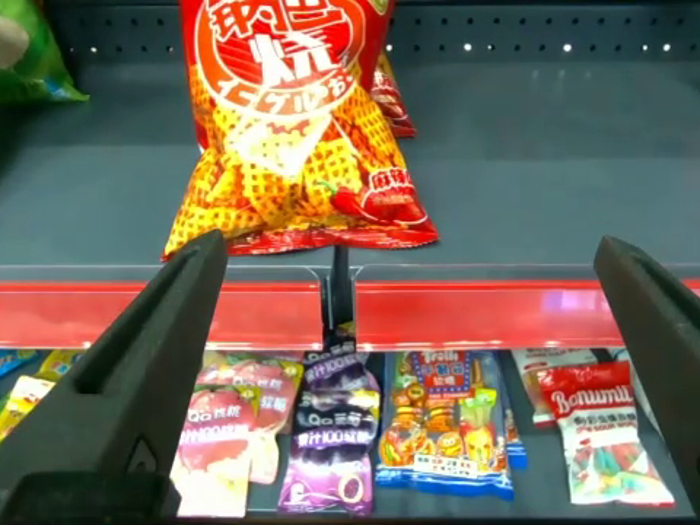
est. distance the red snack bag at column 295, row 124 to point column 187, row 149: 0.130 m.
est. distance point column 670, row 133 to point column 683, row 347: 0.284 m.
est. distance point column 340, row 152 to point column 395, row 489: 0.371 m.
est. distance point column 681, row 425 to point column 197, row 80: 0.220 m.
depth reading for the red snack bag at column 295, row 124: 0.210 m.
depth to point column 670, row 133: 0.307 m.
